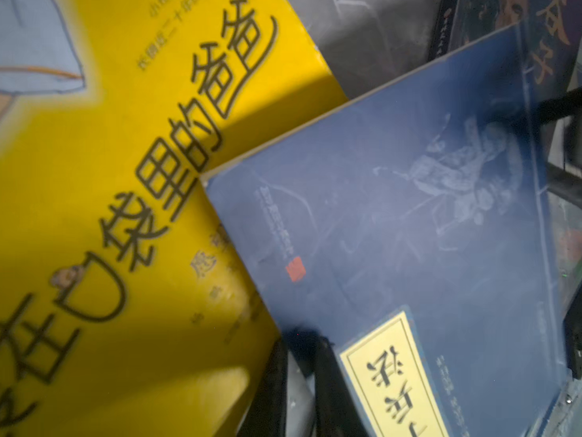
(1) If the navy book near (x=383, y=215) rolls and bumps the yellow cartoon book near (x=117, y=75), does the yellow cartoon book near (x=117, y=75) get pushed right or left as the camera sees it?
Solution: left
(2) Sorting objects by depth in ascending order, with depth measured from the camera, which comes last, the navy book near (x=383, y=215) or the yellow cartoon book near (x=117, y=75)?
Solution: the navy book
(3) Which would a vertical shutter slit moving right-to-left across the frame expose last, the yellow cartoon book near (x=117, y=75) or the navy book near (x=383, y=215)?
Solution: the yellow cartoon book
